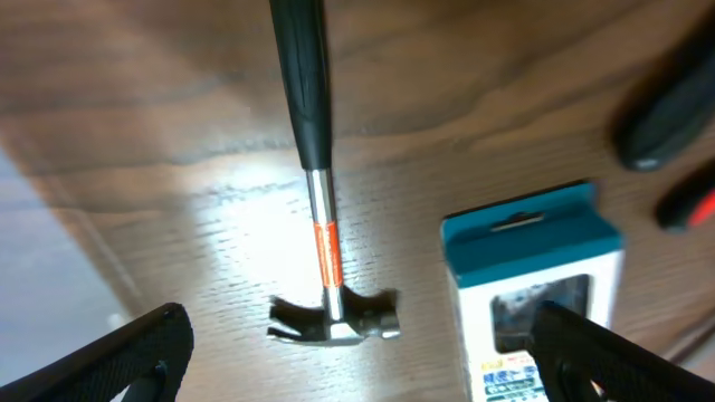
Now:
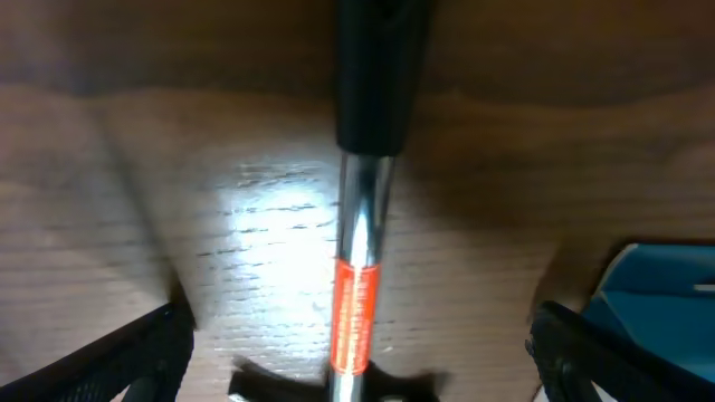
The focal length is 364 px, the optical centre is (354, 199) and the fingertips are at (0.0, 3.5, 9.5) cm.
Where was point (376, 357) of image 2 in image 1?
[351, 284]
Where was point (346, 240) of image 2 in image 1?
[315, 213]
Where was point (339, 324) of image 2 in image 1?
[320, 257]
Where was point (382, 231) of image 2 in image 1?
[334, 207]
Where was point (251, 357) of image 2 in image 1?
[280, 295]
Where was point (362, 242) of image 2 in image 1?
[322, 211]
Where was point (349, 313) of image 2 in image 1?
[324, 250]
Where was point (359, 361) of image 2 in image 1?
[336, 278]
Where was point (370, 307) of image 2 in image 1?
[335, 245]
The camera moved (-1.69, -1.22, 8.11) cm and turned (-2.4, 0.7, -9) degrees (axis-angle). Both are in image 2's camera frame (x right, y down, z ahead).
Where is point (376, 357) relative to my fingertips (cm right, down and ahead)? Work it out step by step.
In image 1: (351, 284)
Lens distortion: small
With the camera's turn undone = (351, 284) rotated by (2.4, -0.7, 9) degrees = (335, 266)
Parallax in y = 266 - 357 = -91 px
Pixels from centre = 266 - 199 = 67 px
Depth = (focal length * move down - pixels from centre * move ahead) / parallax = (364 * (-1.22) - 67 * 8.11) / (-91) = (-444.08 - 543.37) / (-91) = -987.45 / (-91) = 10.9 cm
Right of the camera = (x - centre x) * depth / focal length = (376 - 354) * 10.9 / 364 = 0.7 cm
Down from the camera = (y - centre y) * depth / focal length = (357 - 199) * 10.9 / 364 = 4.7 cm
Offset = (right, down, depth) - fingertips = (0.7, 4.7, 10.9) - (0.0, 3.5, 9.5) = (0.7, 1.2, 1.4) cm
Between the fingers? maybe
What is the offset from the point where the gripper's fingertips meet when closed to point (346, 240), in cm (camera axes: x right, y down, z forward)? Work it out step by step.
In image 1: (315, 213)
Lens distortion: small
With the camera's turn undone = (315, 213) rotated by (2.4, -0.7, 9) degrees = (310, 191)
Parallax in y = 191 - 240 = -49 px
Pixels from centre = 191 - 199 = -8 px
Depth = (focal length * move down - pixels from centre * move ahead) / parallax = (364 * (-1.22) - (-8) * 8.11) / (-49) = (-444.08 - (-64.88)) / (-49) = -379.2 / (-49) = 7.7 cm
Right of the camera = (x - centre x) * depth / focal length = (346 - 354) * 7.7 / 364 = -0.2 cm
Down from the camera = (y - centre y) * depth / focal length = (240 - 199) * 7.7 / 364 = 0.9 cm
Offset = (right, down, depth) - fingertips = (-0.2, 0.9, 7.7) - (0.0, 3.5, 9.5) = (-0.2, -2.6, -1.8) cm
Between the fingers? no
